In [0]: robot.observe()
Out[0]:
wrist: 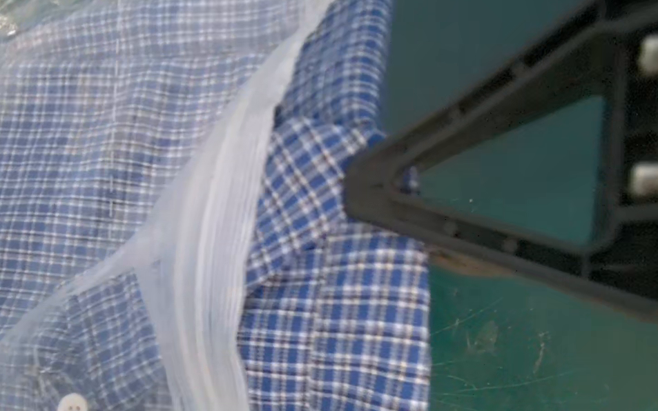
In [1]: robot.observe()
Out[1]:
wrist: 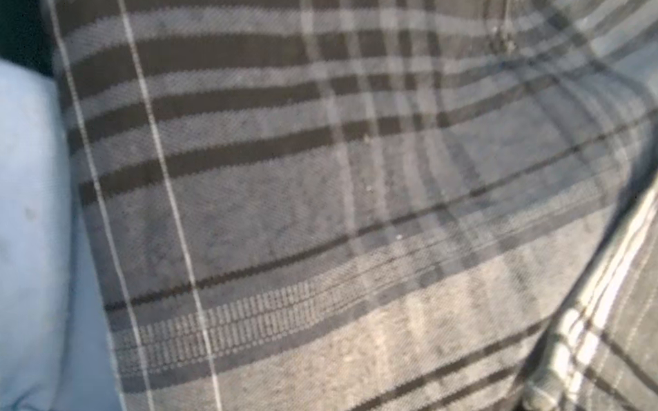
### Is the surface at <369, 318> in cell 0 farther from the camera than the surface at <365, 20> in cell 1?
yes

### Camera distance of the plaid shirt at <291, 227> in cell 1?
3.4in

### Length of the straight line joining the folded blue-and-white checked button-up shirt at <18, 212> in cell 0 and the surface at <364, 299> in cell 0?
6.0in

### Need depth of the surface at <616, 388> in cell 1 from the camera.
5.2in

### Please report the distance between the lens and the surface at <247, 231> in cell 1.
3.2in

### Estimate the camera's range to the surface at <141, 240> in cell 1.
2.9in

